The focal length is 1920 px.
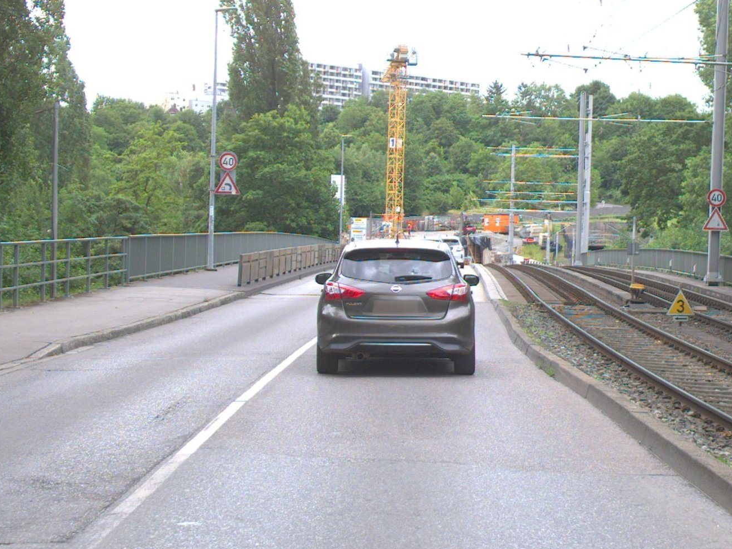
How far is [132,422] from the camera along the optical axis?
1583cm

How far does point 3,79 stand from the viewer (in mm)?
44979

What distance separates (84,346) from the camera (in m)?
25.6

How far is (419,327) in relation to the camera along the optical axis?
20122 millimetres

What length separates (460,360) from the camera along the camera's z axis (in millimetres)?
20804

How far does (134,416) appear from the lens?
16420mm

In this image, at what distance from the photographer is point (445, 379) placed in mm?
20427

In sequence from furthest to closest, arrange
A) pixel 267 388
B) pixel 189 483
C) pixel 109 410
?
pixel 267 388 > pixel 109 410 > pixel 189 483

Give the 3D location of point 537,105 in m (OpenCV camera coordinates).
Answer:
(5.60, -5.48, 62.31)

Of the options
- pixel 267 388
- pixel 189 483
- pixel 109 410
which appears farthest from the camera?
pixel 267 388

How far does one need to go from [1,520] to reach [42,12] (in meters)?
35.3

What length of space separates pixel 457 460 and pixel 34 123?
3417 centimetres

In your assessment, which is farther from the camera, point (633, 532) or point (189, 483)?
point (189, 483)

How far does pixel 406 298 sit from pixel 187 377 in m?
2.48

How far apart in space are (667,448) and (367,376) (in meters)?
7.44

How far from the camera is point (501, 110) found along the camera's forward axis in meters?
61.8

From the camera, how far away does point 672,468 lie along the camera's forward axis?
12.7 meters

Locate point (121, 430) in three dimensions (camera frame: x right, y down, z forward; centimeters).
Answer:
(-192, 122, 1511)

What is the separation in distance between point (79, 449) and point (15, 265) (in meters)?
20.1

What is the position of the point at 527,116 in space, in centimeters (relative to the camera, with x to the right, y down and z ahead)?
(520, -509, 6179)

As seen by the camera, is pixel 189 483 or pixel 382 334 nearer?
pixel 189 483

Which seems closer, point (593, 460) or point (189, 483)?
point (189, 483)

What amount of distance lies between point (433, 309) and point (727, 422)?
133 inches
